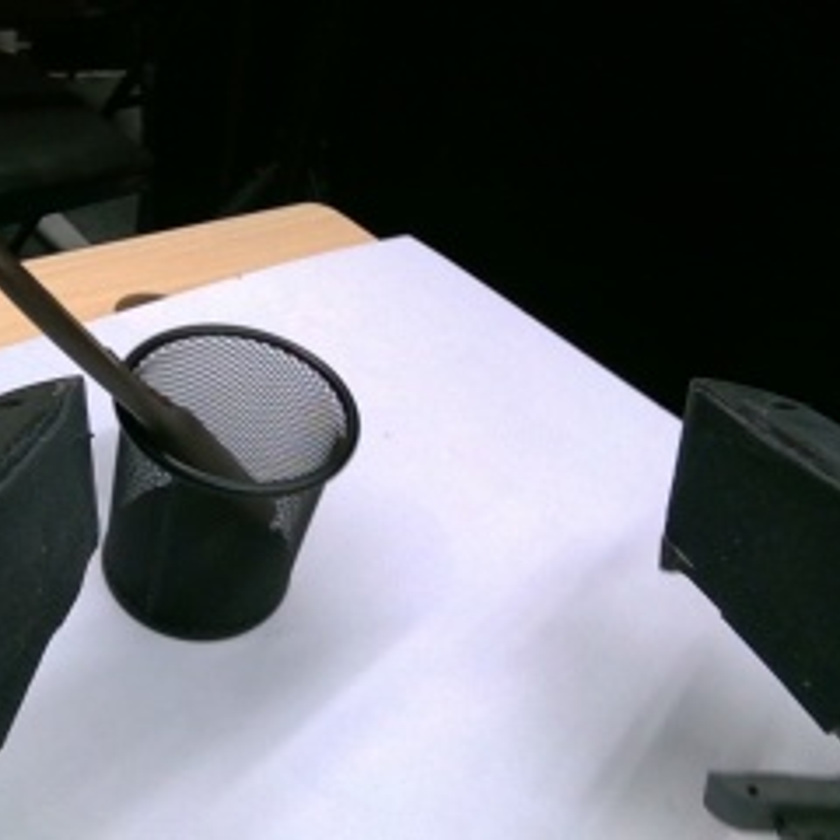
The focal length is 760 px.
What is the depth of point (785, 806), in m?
0.23
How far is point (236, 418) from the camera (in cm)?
32.3
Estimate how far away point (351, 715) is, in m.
0.31
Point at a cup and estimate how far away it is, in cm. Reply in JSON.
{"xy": [204, 533], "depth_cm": 26.8}
